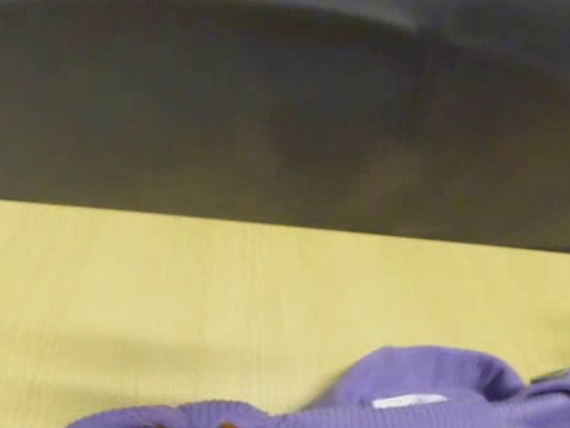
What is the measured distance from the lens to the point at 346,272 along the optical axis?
32.3 centimetres

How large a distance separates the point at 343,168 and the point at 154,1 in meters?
0.20

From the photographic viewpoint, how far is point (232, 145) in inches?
12.54

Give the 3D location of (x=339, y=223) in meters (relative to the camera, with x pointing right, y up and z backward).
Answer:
(0.050, -0.009, -0.374)

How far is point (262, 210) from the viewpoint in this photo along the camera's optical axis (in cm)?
35.9

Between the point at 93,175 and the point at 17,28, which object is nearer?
the point at 17,28

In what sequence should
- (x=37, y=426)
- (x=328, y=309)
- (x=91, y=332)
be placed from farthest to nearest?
(x=328, y=309)
(x=91, y=332)
(x=37, y=426)

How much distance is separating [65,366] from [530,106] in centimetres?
39.0

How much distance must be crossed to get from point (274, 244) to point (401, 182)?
4.91 inches

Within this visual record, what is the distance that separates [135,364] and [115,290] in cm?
6.4

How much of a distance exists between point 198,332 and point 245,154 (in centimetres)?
16.0

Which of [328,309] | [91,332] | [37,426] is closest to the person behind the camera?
[37,426]

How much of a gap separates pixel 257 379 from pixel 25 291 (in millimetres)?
165

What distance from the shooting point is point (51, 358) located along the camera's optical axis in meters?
0.20

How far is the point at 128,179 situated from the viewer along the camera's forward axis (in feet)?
1.06

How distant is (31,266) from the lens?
249 mm

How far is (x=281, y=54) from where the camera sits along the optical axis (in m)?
0.27

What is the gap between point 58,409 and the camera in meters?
0.17

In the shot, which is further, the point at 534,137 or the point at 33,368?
the point at 534,137

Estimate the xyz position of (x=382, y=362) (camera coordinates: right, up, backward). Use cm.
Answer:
(6.4, -10.1, -24.0)

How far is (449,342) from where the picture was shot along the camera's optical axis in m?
0.28

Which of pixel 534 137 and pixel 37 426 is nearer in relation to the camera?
pixel 37 426

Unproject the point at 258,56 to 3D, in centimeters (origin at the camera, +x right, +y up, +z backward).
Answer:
(-1.3, 12.5, -27.3)
